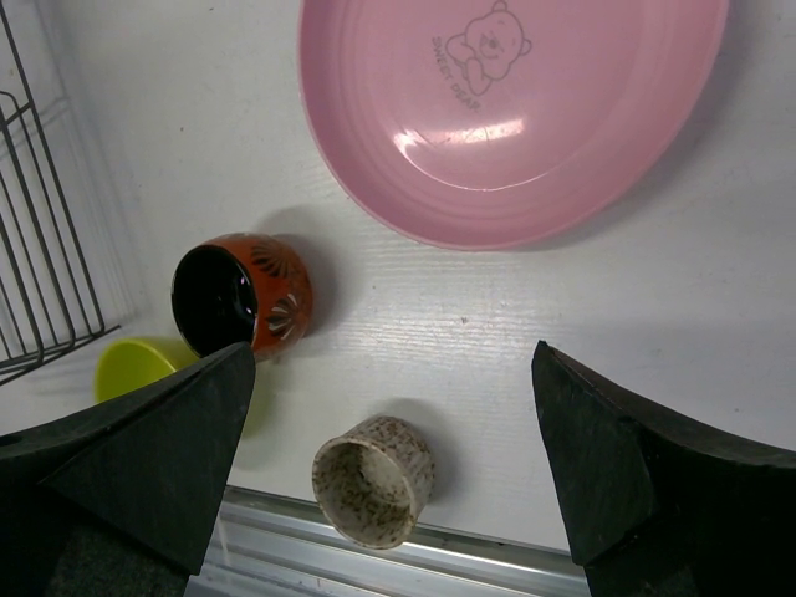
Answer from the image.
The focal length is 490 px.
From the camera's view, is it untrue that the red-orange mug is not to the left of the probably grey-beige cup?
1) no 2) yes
2)
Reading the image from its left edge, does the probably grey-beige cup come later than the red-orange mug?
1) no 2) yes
2)
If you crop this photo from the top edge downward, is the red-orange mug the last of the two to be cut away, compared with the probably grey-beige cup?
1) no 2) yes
1)
